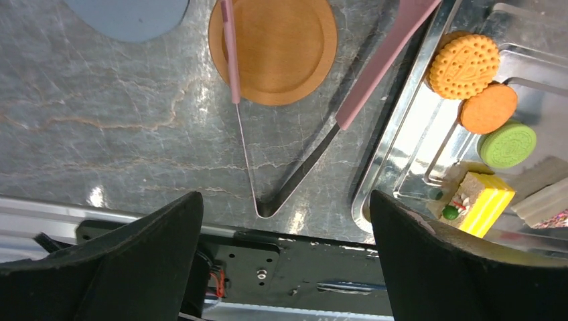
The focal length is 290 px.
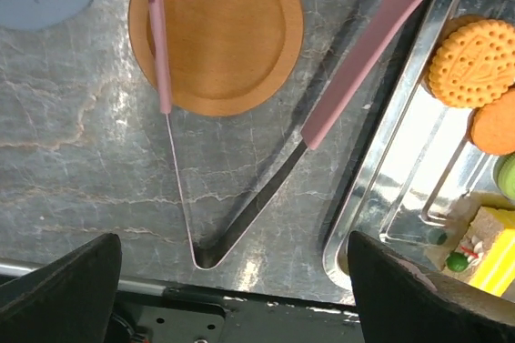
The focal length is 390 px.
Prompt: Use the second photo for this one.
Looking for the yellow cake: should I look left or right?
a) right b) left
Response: a

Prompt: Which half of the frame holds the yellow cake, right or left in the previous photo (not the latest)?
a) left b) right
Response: b

